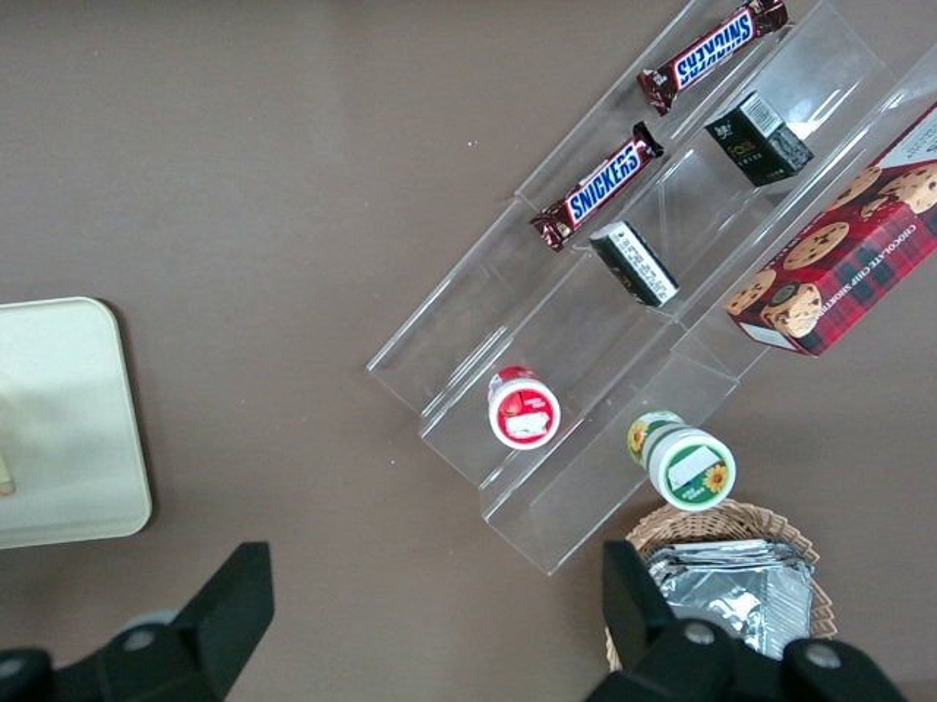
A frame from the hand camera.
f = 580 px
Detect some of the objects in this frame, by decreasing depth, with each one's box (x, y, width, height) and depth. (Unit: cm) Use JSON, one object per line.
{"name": "round wicker basket", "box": [606, 499, 230, 171], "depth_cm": 61.9}
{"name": "clear acrylic display stand", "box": [369, 0, 568, 573], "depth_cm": 60.7}
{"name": "brown chocolate bar", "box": [530, 123, 133, 129], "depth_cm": 50.8}
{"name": "small black box", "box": [706, 92, 108, 94], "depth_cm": 43.1}
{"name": "white red-lidded jar", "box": [488, 366, 73, 84], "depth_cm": 39.1}
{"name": "white green-labeled bottle", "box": [628, 411, 108, 101], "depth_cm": 36.4}

